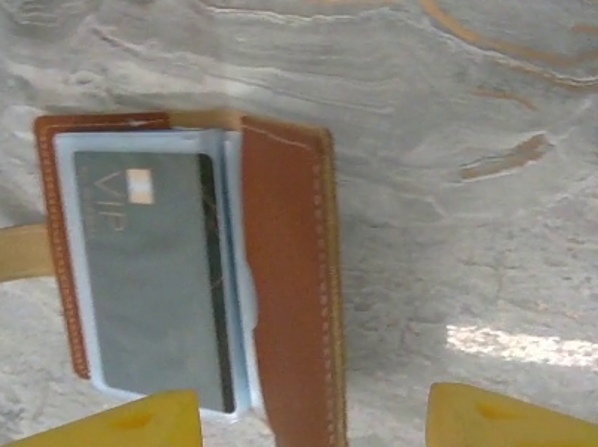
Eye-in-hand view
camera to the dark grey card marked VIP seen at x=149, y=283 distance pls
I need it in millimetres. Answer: around 193 mm
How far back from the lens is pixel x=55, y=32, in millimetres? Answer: around 201 mm
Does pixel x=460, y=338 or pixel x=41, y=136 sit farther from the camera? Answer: pixel x=41, y=136
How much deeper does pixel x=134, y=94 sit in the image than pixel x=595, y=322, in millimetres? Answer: around 40 mm
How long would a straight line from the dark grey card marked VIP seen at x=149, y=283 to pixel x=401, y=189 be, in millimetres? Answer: around 88 mm
